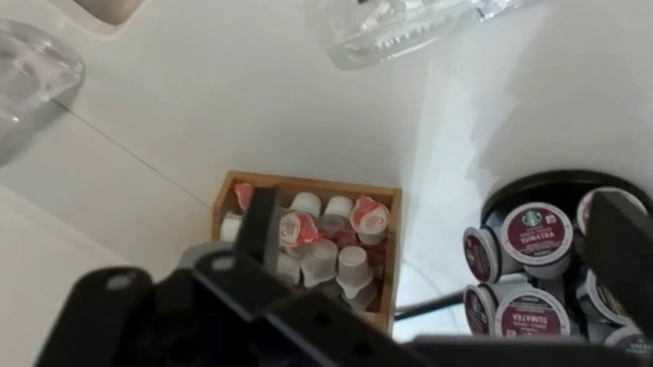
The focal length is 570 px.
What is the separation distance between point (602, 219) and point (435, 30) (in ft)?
0.875

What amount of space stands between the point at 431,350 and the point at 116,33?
0.432 meters

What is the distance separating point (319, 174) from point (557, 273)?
219 mm

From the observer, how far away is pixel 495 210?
19.66 inches

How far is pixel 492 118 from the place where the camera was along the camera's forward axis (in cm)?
44.2

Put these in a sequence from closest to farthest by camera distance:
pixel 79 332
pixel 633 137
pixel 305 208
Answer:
pixel 79 332 < pixel 633 137 < pixel 305 208

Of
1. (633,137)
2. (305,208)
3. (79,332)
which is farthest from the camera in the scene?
(305,208)

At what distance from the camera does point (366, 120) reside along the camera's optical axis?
471 millimetres

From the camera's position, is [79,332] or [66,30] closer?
[79,332]

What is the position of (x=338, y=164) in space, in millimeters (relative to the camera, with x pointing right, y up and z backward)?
(11, 17, -517)

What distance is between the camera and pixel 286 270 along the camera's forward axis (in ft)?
1.801

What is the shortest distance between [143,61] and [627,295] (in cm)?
42.1

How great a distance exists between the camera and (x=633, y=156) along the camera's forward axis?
44.0 centimetres

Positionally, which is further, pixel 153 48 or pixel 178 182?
pixel 178 182

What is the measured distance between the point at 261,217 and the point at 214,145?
407mm

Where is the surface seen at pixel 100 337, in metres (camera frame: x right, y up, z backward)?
(-0.036, -0.025, -0.094)

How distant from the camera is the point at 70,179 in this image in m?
0.507

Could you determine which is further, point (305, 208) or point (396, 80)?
point (305, 208)

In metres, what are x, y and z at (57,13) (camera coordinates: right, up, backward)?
(-0.216, 0.137, -0.455)

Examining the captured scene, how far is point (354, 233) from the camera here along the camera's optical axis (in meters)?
0.526

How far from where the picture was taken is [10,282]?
0.461 m

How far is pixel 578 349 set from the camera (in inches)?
3.79

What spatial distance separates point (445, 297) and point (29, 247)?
413 millimetres
